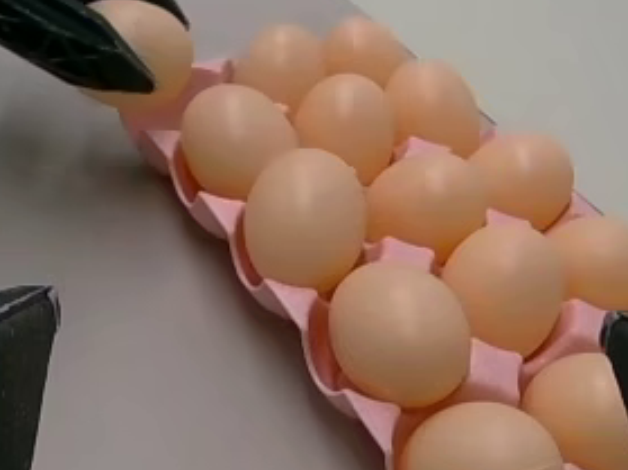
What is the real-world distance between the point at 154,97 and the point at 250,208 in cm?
6.8

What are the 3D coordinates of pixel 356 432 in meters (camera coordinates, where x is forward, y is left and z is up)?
(0.285, -0.014, -0.064)

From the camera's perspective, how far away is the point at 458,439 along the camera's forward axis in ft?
0.78

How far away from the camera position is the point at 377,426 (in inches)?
9.67

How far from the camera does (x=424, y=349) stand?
0.820 ft

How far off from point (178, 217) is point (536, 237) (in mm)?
137

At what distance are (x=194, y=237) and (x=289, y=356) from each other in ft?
0.22

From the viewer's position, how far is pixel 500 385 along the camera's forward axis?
0.861 feet

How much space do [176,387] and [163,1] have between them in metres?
0.16

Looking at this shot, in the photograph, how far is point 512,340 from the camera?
0.923 ft

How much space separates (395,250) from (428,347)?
0.183 feet

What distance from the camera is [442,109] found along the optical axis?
0.36 metres

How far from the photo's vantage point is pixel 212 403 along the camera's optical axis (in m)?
0.28

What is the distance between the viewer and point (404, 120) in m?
0.36

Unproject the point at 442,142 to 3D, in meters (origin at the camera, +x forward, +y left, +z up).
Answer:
(0.359, -0.051, 0.037)

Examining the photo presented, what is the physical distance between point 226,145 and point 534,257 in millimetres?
110

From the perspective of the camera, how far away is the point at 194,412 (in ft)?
0.91

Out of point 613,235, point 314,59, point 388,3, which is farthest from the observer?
point 388,3

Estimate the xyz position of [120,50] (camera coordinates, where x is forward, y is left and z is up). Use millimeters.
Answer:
(302, 66, 63)

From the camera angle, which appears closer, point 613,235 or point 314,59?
point 613,235

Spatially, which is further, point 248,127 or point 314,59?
point 314,59

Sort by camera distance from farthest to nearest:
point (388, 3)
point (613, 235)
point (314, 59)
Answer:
point (388, 3) > point (314, 59) > point (613, 235)
